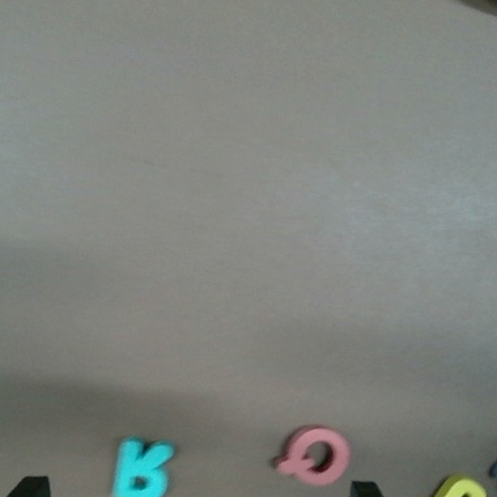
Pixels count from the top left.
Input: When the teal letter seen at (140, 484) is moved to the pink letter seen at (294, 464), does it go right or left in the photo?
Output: right
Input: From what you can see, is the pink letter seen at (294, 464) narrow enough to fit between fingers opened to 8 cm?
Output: yes
